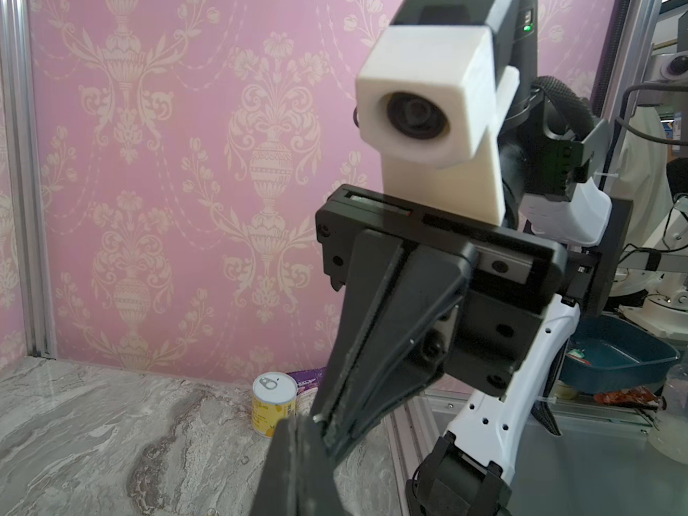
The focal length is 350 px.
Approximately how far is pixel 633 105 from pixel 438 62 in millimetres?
625

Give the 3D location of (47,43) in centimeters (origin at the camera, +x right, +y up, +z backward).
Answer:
(-53.7, 36.3, -54.5)

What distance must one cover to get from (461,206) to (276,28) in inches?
21.90

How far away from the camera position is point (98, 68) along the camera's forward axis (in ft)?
1.848

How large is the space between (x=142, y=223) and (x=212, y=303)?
205 millimetres

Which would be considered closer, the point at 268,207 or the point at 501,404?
the point at 501,404

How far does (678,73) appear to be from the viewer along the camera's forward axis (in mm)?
560

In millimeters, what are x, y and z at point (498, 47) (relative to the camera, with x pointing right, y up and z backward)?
(40, 53, -97)

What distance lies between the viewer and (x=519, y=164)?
232 mm

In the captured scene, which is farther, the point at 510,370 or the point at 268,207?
the point at 268,207

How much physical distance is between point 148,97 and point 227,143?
0.533 feet

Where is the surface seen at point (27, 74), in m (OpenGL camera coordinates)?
(-0.576, 0.311, -0.547)

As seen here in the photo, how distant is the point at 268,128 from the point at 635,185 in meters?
0.631

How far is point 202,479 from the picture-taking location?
483 millimetres

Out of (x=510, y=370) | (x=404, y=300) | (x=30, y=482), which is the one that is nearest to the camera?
(x=404, y=300)

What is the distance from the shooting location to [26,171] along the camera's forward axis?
1.911ft

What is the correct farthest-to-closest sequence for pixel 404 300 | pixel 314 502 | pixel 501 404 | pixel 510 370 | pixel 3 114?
pixel 3 114 > pixel 501 404 > pixel 510 370 > pixel 404 300 > pixel 314 502

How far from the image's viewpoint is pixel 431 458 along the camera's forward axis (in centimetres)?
40.1

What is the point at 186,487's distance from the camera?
0.468 meters

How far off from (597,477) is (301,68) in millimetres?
768

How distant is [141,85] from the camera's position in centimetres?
57.5

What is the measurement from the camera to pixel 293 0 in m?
0.553

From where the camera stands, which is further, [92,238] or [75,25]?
[92,238]
